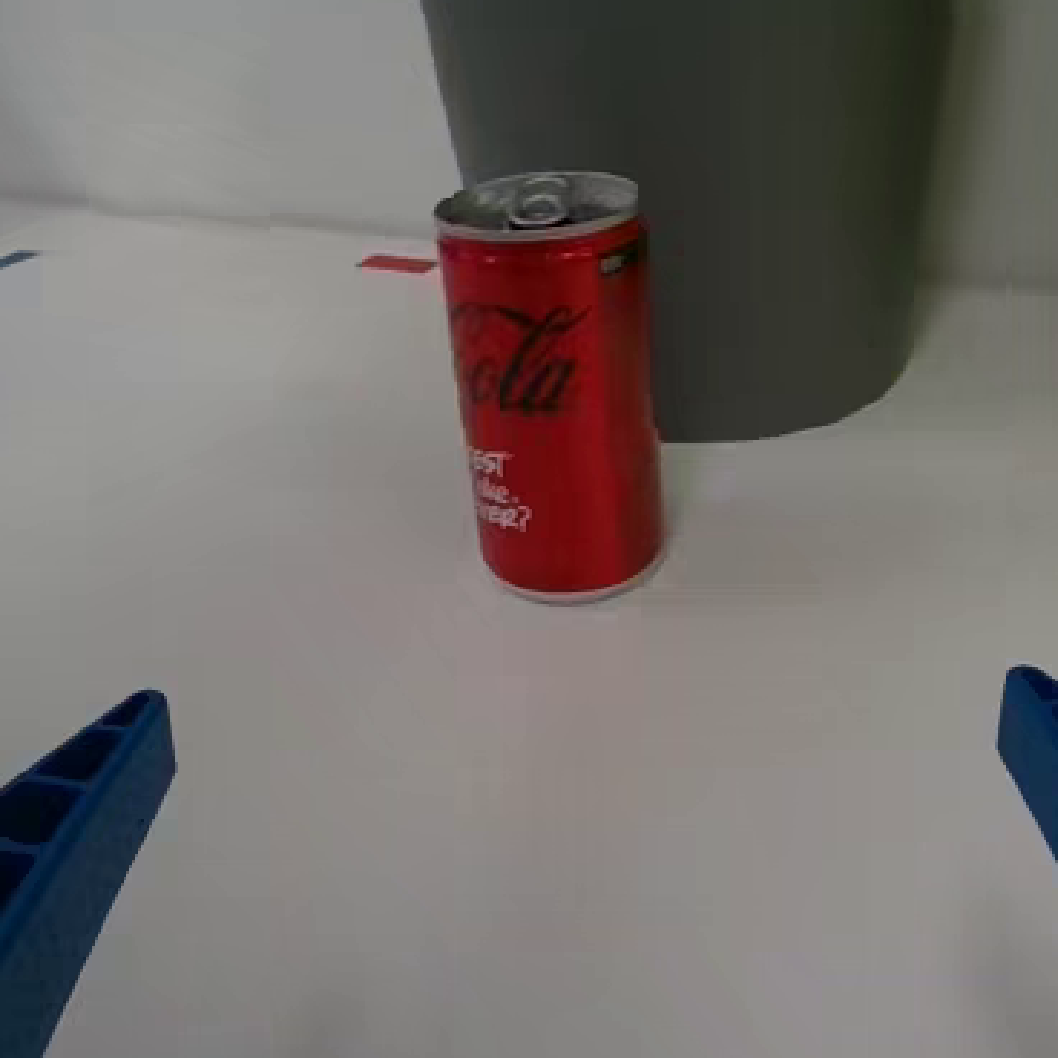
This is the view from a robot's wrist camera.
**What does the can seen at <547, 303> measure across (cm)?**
Somewhere near 4.7 cm.

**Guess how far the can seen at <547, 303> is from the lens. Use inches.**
10.3 in from the camera.

